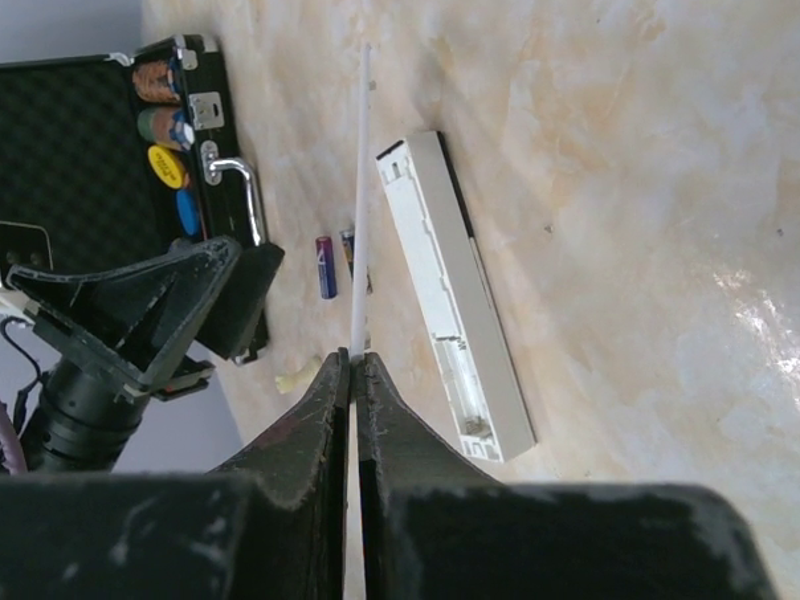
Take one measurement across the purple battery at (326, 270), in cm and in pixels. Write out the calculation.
True span ≈ 4.4 cm
Edge pixels: (323, 236), (329, 298)
Span in the image = √((329 - 323)² + (298 - 236)²) = 62 px
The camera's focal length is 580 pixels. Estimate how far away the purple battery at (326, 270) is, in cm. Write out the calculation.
Distance = focal length × true span / span in the image = 580 × 4.4 / 62 = 41.2 cm
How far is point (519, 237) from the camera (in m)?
0.238
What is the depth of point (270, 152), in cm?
44.2
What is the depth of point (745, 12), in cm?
14.7
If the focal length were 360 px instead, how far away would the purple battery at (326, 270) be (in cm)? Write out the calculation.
Distance = focal length × true span / span in the image = 360 × 4.4 / 62 = 25.5 cm
